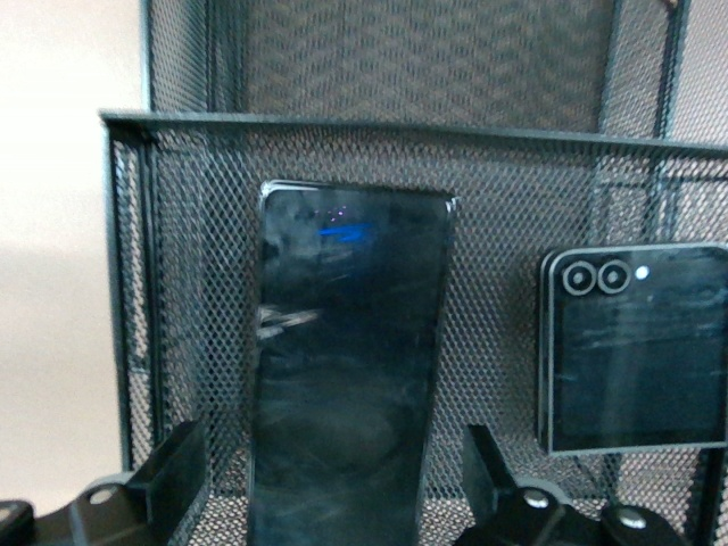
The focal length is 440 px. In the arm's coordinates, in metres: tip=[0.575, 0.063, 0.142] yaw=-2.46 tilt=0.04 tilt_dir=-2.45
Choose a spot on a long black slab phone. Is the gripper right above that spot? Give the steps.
Long black slab phone: at (341, 364)
Spot straight below the gripper: (338, 423)
Gap right in the image ≈ 0.002 m
Gap up in the image ≈ 0.025 m
Image right, in the arm's axes = (cos(yaw), sin(yaw)) = (cos(-2.46), sin(-2.46)) = (-0.777, -0.630)
Image up, in the arm's axes = (-sin(yaw), cos(yaw)) = (0.630, -0.777)
Move = gap right × image right + gap up × image up = 0.002 × (-0.777, -0.630) + 0.025 × (0.630, -0.777) = (0.014, -0.021) m
Goal = tip + move = (0.575, 0.063) + (0.014, -0.021) = (0.589, 0.042) m
Length of the move = √(0.014² + (-0.021)²) = 0.025 m
Lined up (within 0.02 m)? 0.025 ≥ 0.02, so no
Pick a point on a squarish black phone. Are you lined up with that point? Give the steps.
Squarish black phone: at (637, 354)
Spot straight below the gripper: (338, 423)
Gap right in the image ≈ 0.115 m
Gap up in the image ≈ 0.028 m
Image right, in the arm's axes = (cos(yaw), sin(yaw)) = (cos(-2.46), sin(-2.46)) = (-0.777, -0.630)
Image up, in the arm's axes = (-sin(yaw), cos(yaw)) = (0.630, -0.777)
Move = gap right × image right + gap up × image up = 0.115 × (-0.777, -0.630) + 0.028 × (0.630, -0.777) = (-0.072, -0.094) m
Goal = tip + move = (0.575, 0.063) + (-0.072, -0.094) = (0.503, -0.031) m
Length of the move = √((-0.072)² + (-0.094)²) = 0.118 m
Lined up (within 0.02 m)? 0.118 ≥ 0.02, so no
